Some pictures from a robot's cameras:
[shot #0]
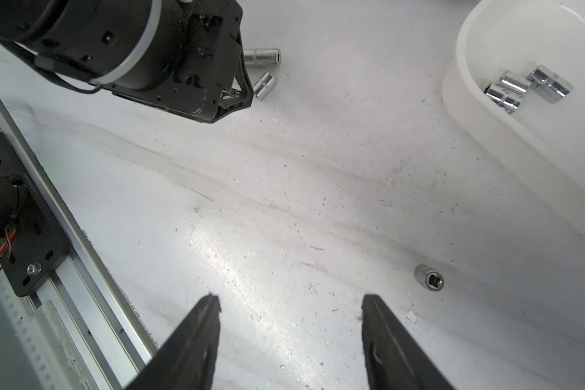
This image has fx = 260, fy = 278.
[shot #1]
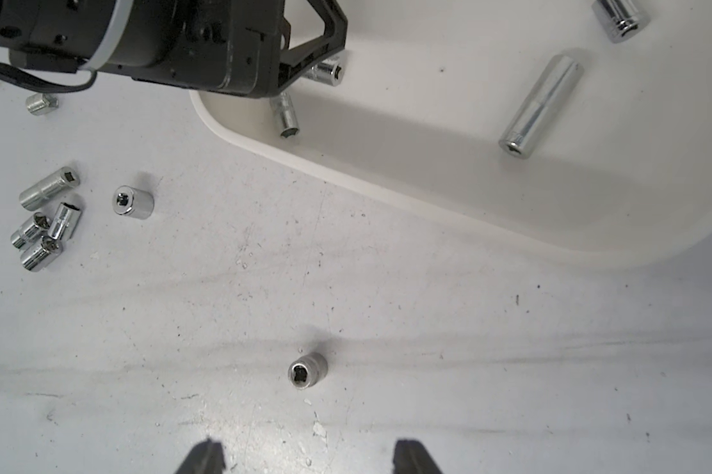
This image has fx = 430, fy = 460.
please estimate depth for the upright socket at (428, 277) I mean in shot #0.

roughly 19.5 cm

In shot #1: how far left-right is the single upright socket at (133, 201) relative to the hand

left 12.3 cm

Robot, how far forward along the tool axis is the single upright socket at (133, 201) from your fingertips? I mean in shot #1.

roughly 20.8 cm

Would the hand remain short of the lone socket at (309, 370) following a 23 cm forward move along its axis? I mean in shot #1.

no

